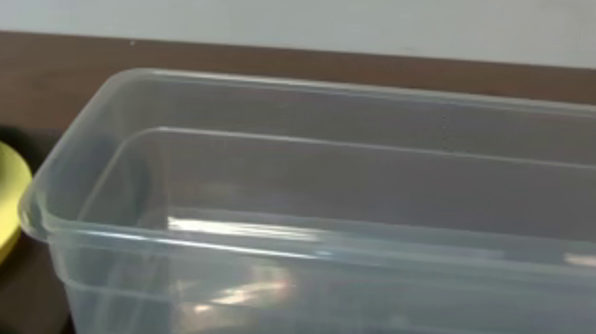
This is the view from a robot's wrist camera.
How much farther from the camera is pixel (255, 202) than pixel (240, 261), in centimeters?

About 13.8 cm further away.

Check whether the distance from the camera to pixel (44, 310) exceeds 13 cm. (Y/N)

Y

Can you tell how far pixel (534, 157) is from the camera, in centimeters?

Its depth is about 32.9 cm.

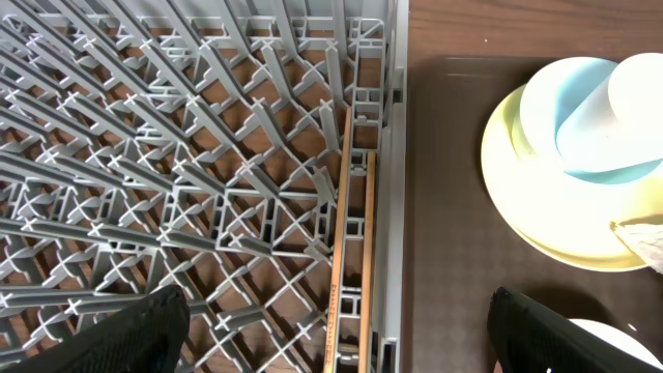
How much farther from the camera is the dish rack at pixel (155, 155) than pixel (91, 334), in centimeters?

About 27.8 cm further away.

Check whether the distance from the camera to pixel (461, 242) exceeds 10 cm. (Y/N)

Y

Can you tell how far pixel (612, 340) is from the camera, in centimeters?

Its depth is about 24.0 cm.

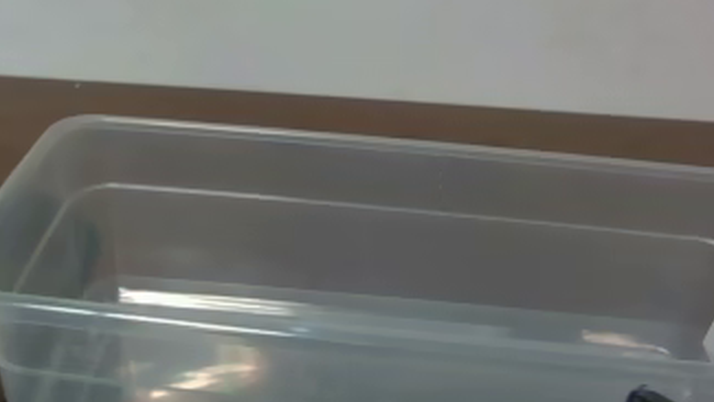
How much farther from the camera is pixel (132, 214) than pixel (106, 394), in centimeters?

About 9.1 cm further away.

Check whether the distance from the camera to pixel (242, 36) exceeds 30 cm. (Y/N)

Y

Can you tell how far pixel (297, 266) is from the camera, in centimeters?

Its depth is about 35.9 cm.

